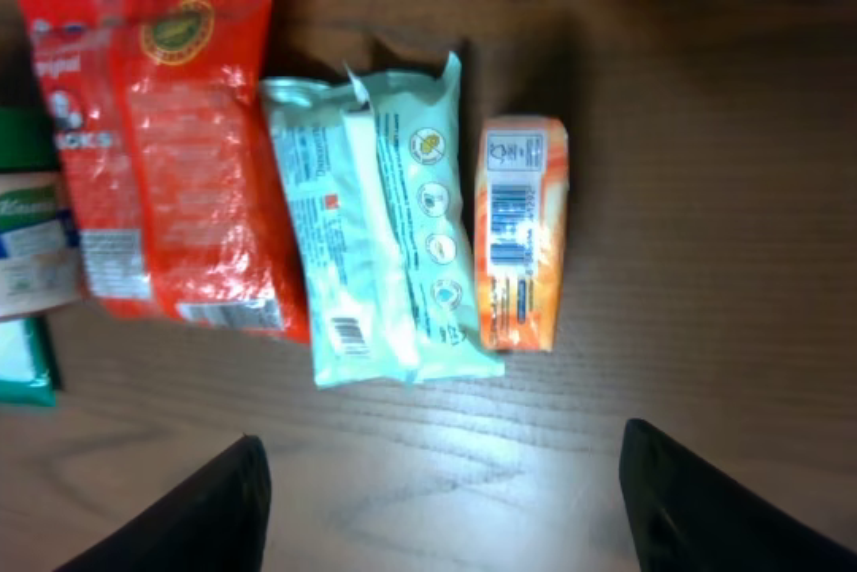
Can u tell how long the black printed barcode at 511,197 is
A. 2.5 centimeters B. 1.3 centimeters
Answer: A.
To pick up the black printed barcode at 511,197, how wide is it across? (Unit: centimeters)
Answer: 1.2 centimeters
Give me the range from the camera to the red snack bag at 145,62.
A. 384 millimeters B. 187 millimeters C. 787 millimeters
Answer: B.
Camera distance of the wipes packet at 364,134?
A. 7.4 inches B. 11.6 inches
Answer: A.
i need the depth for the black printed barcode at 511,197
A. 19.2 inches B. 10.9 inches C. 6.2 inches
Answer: C.
